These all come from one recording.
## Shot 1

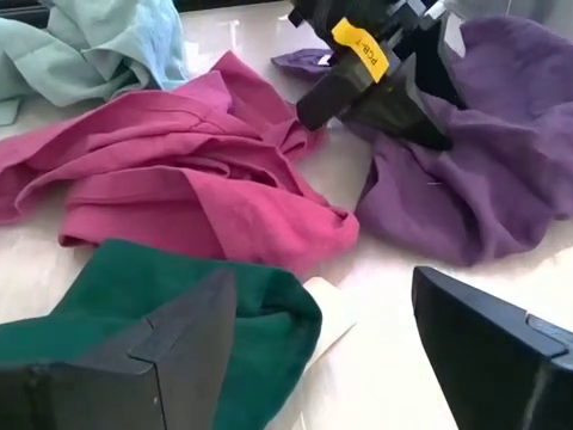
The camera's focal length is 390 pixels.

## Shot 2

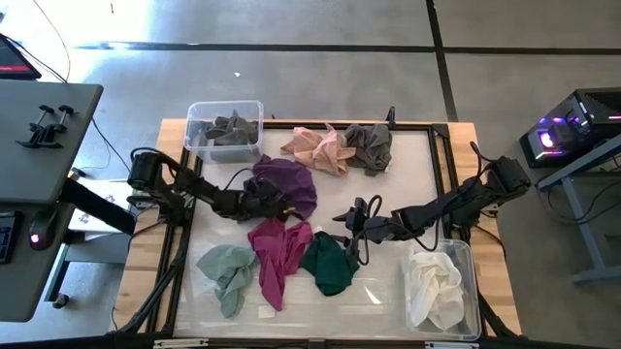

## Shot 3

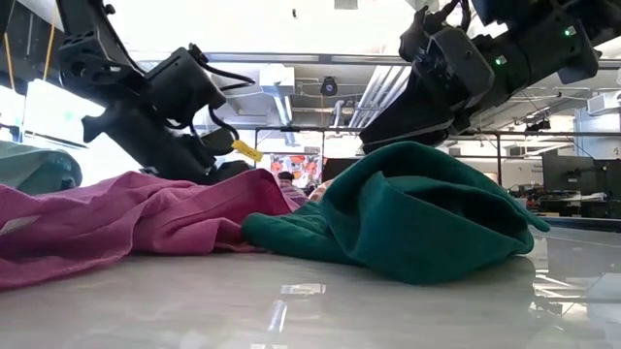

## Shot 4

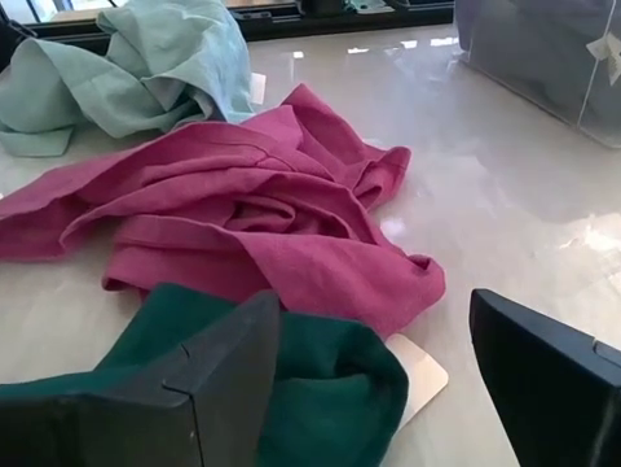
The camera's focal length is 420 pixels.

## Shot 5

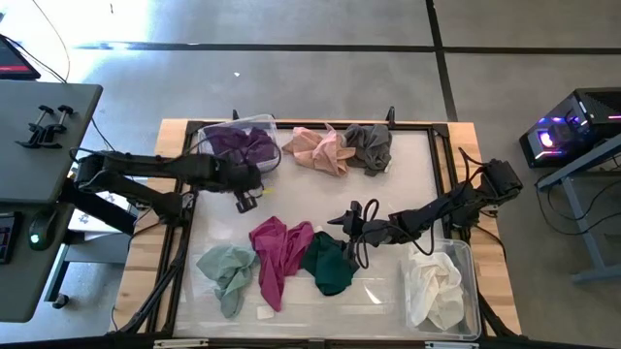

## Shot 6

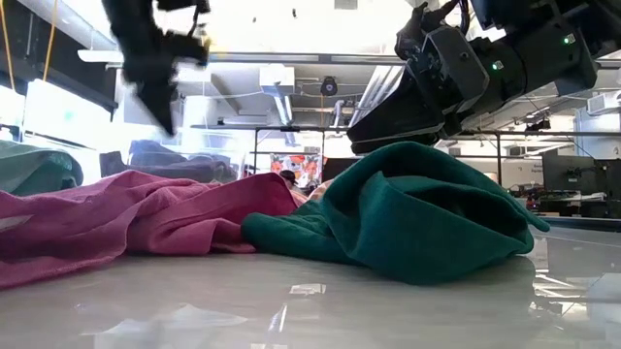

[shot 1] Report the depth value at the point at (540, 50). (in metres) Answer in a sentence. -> The distance from the camera to the point at (540, 50) comes out to 0.262 metres.
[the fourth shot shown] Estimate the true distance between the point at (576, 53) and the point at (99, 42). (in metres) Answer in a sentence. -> A straight line from the point at (576, 53) to the point at (99, 42) would be 0.451 metres long.
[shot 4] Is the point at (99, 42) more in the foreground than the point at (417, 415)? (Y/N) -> N
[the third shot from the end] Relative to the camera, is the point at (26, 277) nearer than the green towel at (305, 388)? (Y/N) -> N
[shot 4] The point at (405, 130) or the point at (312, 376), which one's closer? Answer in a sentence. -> Checking the point at (312, 376) against the point at (405, 130), the one with less depth is the point at (312, 376).
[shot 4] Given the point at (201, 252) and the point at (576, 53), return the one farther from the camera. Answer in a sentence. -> Given the point at (201, 252) and the point at (576, 53), the farther one from the lens is the point at (576, 53).
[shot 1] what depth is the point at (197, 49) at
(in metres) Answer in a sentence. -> The depth of the point at (197, 49) is 0.398 metres.
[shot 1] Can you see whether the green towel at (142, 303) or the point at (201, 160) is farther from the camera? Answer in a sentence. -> Of the green towel at (142, 303) and the point at (201, 160), the more remote from the camera is the point at (201, 160).
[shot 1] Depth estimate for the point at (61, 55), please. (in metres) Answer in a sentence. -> The scene depth at the point at (61, 55) is 0.297 metres.
